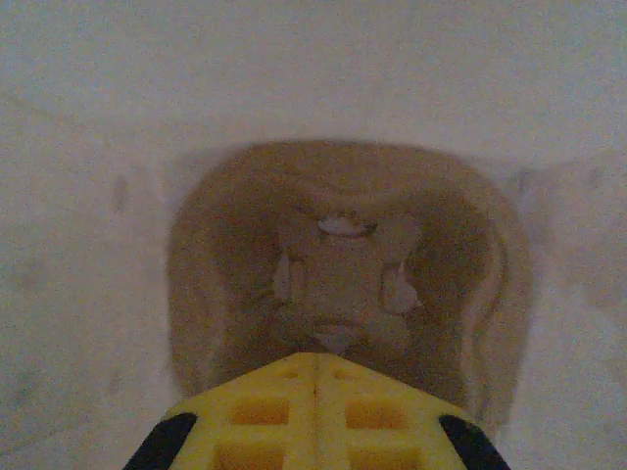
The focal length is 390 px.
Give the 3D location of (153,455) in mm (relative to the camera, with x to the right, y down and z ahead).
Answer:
(-22, 31, 53)

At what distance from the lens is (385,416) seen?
7.1 centimetres

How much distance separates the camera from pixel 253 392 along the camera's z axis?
0.235 feet

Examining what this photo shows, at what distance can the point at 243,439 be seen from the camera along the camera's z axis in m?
0.058

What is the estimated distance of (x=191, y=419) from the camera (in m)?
0.062

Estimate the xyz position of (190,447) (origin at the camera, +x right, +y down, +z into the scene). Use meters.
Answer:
(-0.017, 0.031, 0.055)

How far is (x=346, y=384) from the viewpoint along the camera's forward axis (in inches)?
2.93

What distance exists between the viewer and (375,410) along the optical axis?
0.071 m

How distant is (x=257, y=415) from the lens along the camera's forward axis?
7.1 cm

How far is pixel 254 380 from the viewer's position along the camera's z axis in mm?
75

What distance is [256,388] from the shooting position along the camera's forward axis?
0.238ft

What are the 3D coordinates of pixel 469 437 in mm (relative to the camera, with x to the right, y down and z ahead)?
(24, 30, 58)
